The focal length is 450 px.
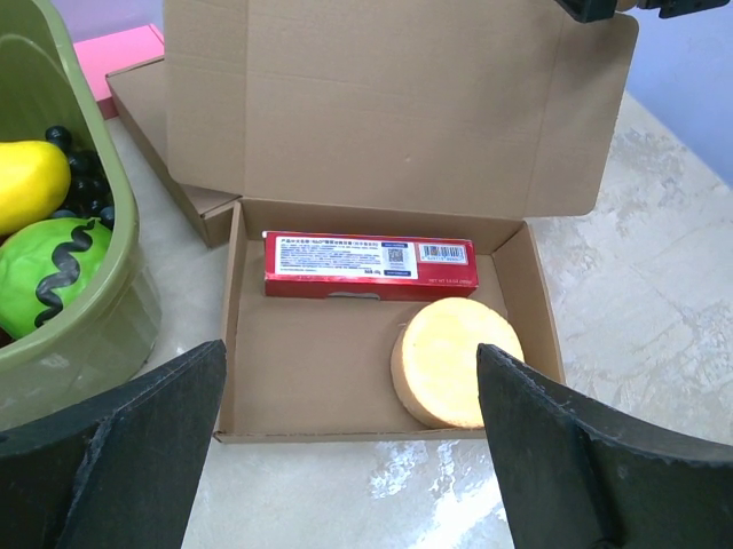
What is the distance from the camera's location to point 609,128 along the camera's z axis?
377 mm

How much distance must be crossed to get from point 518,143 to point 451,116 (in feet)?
0.206

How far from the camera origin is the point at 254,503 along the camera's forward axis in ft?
1.068

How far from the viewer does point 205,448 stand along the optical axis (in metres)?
0.129

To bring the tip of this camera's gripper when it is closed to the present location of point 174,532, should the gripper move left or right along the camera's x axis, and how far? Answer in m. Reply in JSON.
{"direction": "left", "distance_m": 0.041}

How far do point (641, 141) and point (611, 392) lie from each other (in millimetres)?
359

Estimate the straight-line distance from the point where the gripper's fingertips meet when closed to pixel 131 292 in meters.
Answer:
0.173

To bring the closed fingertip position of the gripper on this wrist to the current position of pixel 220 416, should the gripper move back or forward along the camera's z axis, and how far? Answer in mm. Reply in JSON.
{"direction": "forward", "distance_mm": 156}

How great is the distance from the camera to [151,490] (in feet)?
0.320

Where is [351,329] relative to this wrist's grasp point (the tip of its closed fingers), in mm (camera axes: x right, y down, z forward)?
(-12, 22, 249)

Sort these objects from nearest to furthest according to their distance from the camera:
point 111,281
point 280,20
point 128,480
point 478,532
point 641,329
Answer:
point 128,480 → point 111,281 → point 280,20 → point 478,532 → point 641,329

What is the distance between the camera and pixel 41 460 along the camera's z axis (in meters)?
0.065

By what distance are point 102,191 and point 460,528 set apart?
38.5cm

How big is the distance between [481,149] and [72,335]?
1.035 ft

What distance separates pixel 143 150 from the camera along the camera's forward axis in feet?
1.374

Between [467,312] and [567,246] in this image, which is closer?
[467,312]

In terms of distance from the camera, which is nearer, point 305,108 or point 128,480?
point 128,480

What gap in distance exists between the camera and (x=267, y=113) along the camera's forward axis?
34.1 centimetres

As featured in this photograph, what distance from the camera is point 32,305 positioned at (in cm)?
23.5

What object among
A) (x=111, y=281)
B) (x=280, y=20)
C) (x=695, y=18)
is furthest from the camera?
(x=695, y=18)

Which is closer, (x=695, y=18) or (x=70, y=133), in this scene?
(x=70, y=133)

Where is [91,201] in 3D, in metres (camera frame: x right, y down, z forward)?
(-0.217, -0.059, 0.339)

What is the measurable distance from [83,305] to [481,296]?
33.4 cm

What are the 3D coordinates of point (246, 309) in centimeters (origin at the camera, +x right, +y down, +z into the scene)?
(-11.0, 2.7, 38.6)

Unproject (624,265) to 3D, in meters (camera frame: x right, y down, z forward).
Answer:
(0.277, -0.014, 0.489)

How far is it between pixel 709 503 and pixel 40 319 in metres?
0.287

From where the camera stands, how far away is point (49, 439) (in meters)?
0.071
